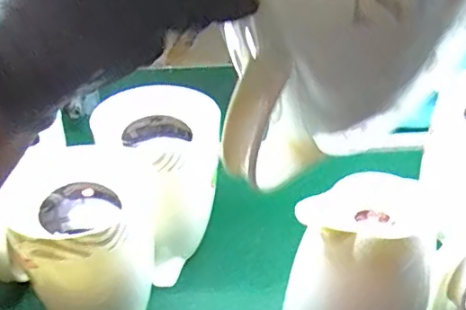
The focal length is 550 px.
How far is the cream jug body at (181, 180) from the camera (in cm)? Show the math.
Endpoints: (99, 103), (175, 283)
True size: about 27.2 cm
Apparent size = sqrt((175 - 99)^2 + (283 - 103)^2) = 195 px
Distance from the camera = focal length * true size / apparent size = 550 * 27.2 / 195 = 76.7 cm
